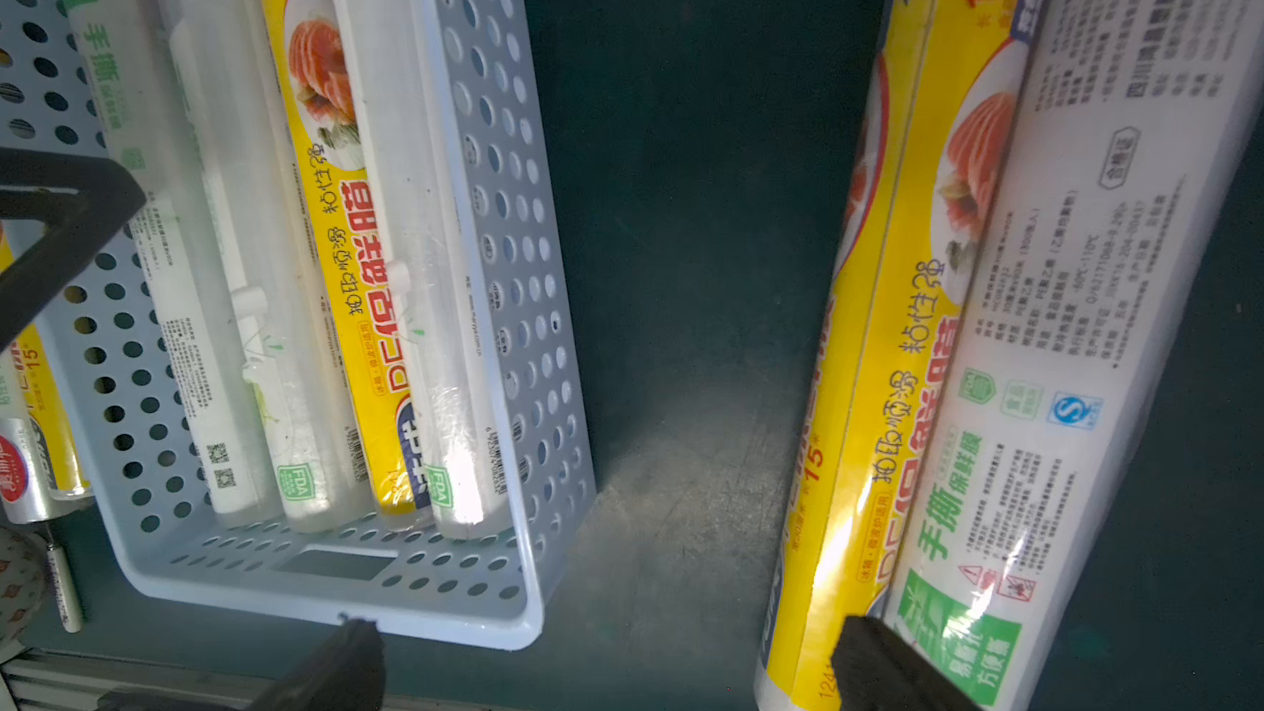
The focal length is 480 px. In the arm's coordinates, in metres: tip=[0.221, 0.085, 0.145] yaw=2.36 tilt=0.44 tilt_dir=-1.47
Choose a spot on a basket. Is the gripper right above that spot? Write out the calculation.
Basket: at (444, 589)
Spot straight below the gripper: (709, 441)
Error right in the picture ≈ -0.094 m
Error up in the picture ≈ -0.047 m
Picture right, in the arm's axes = (cos(yaw), sin(yaw)) = (cos(2.36), sin(2.36)) = (-0.710, 0.704)
Picture up, in the arm's axes = (-sin(yaw), cos(yaw)) = (-0.704, -0.710)
Move = error right × picture right + error up × picture up = -0.094 × (-0.710, 0.704) + (-0.047) × (-0.704, -0.710) = (0.100, -0.033) m
Target = tip + move = (0.221, 0.085) + (0.100, -0.033) = (0.321, 0.052) m
Distance to move = √(0.100² + (-0.033)²) = 0.105 m
Lined up (within 0.02 m)? 0.105 ≥ 0.02, so no
